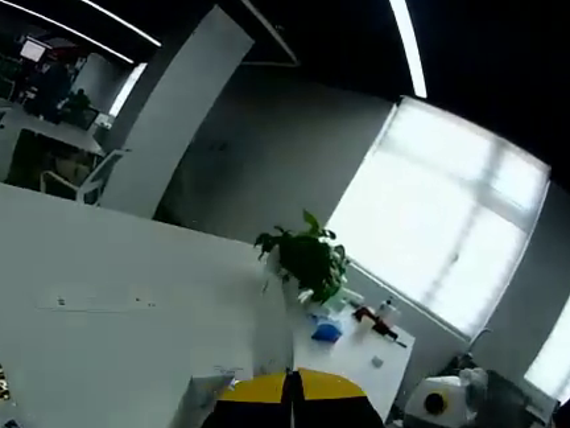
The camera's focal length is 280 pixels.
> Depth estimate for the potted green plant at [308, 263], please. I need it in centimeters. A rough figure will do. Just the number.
105
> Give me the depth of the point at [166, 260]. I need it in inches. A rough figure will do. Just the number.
34
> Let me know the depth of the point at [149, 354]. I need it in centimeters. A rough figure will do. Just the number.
44
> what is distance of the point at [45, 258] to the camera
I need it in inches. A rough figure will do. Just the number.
19
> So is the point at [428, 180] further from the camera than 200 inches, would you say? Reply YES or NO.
NO
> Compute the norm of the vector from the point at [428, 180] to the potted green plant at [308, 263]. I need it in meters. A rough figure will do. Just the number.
1.91
